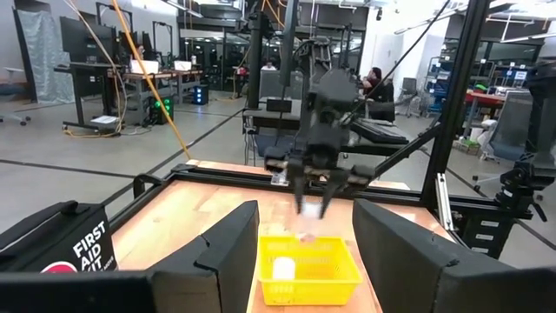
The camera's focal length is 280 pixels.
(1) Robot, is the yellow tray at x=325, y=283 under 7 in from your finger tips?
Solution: No
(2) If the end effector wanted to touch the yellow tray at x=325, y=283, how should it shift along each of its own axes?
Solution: Right 2.1 in; down 9.5 in; forward 8.5 in
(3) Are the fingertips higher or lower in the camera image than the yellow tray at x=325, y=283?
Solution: Higher
